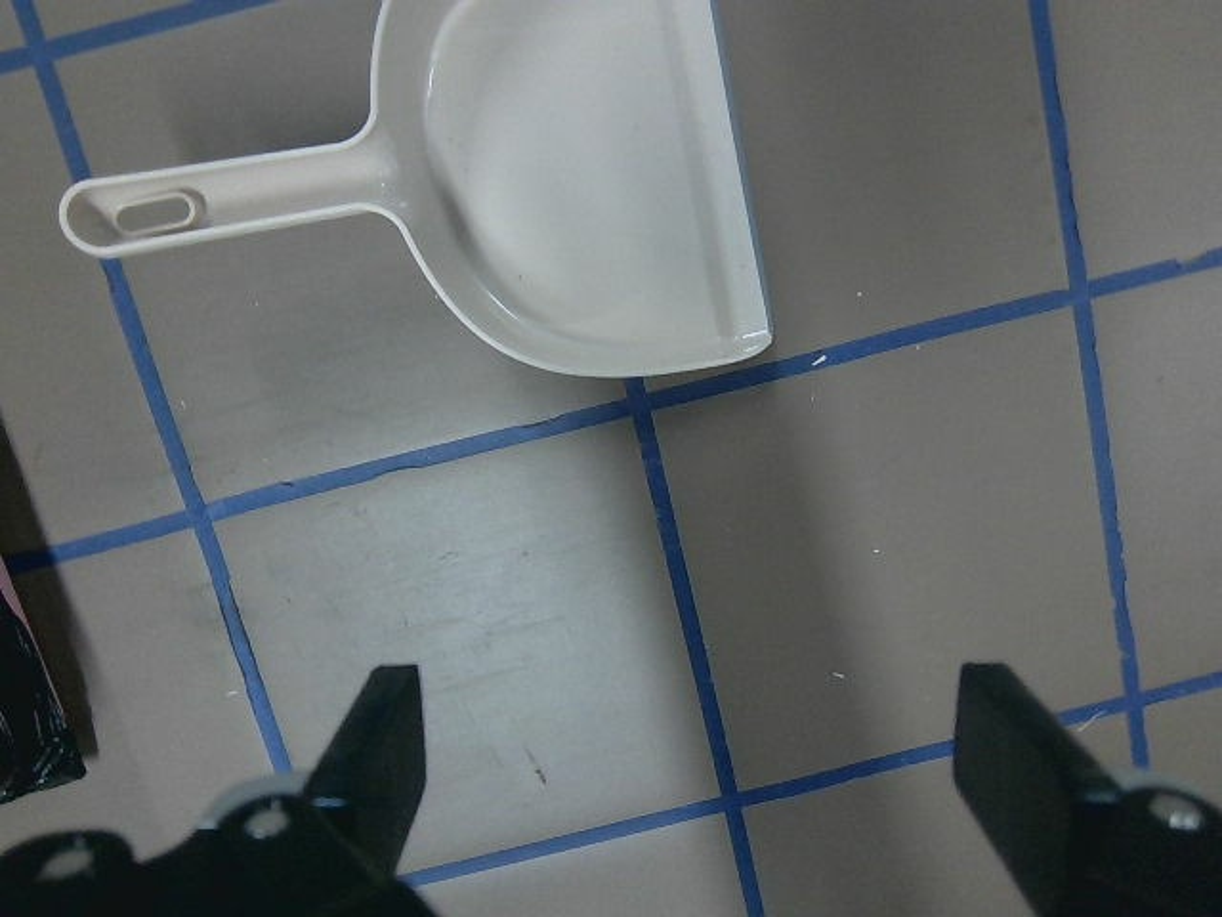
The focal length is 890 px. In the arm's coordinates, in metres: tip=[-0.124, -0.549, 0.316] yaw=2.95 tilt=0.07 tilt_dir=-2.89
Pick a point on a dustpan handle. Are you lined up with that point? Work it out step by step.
Dustpan handle: at (167, 209)
Going straight down, the gripper lands at: (623, 426)
Gap right in the image ≈ -0.184 m
Gap up in the image ≈ 0.105 m
Image right, in the arm's axes = (cos(yaw), sin(yaw)) = (cos(2.95), sin(2.95)) = (-0.982, 0.190)
Image up, in the arm's axes = (-sin(yaw), cos(yaw)) = (-0.190, -0.982)
Move = gap right · image right + gap up · image up = -0.184 · (-0.982, 0.190) + 0.105 · (-0.190, -0.982) = (0.161, -0.138) m
Goal = tip + move = (-0.124, -0.549) + (0.161, -0.138) = (0.037, -0.687) m
Distance to move = √(0.161² + (-0.138)²) = 0.212 m
Lined up (within 0.02 m)? 0.212 ≥ 0.02, so no
